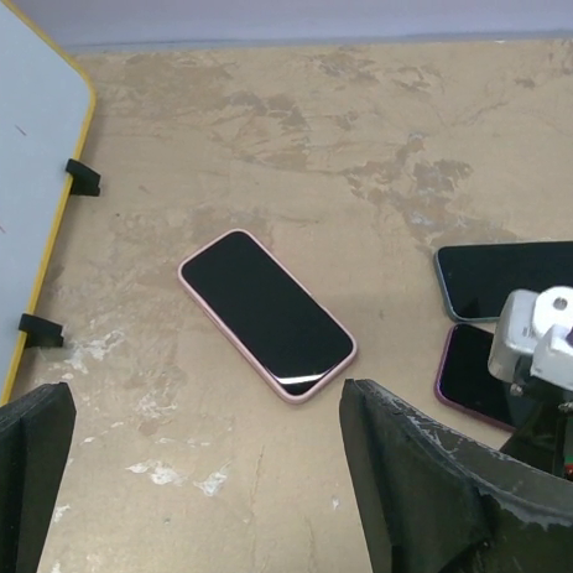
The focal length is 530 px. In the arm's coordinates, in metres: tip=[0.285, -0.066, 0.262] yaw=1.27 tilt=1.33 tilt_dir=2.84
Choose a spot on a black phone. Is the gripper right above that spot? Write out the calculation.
Black phone: at (489, 269)
Where the gripper would land: (211, 510)
Offset right in the image ≈ 0.234 m
Offset up in the image ≈ 0.195 m
Image right, in the arm's axes = (cos(yaw), sin(yaw)) = (cos(1.27), sin(1.27)) = (0.296, 0.955)
Image up, in the arm's axes = (-sin(yaw), cos(yaw)) = (-0.955, 0.296)
Move = offset right × image right + offset up × image up = 0.234 × (0.296, 0.955) + 0.195 × (-0.955, 0.296) = (-0.117, 0.281) m
Target = tip + move = (0.285, -0.066) + (-0.117, 0.281) = (0.168, 0.215) m
Distance to move = √((-0.117)² + 0.281²) = 0.304 m
Lined up (within 0.02 m)? 0.304 ≥ 0.02, so no
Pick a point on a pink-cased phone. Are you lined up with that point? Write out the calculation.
Pink-cased phone: at (288, 399)
Where the gripper would land: (211, 510)
Offset right in the image ≈ 0.056 m
Offset up in the image ≈ 0.077 m
Image right, in the arm's axes = (cos(yaw), sin(yaw)) = (cos(1.27), sin(1.27)) = (0.296, 0.955)
Image up, in the arm's axes = (-sin(yaw), cos(yaw)) = (-0.955, 0.296)
Move = offset right × image right + offset up × image up = 0.056 × (0.296, 0.955) + 0.077 × (-0.955, 0.296) = (-0.057, 0.076) m
Target = tip + move = (0.285, -0.066) + (-0.057, 0.076) = (0.228, 0.010) m
Distance to move = √((-0.057)² + 0.076²) = 0.095 m
Lined up (within 0.02 m)? 0.095 ≥ 0.02, so no
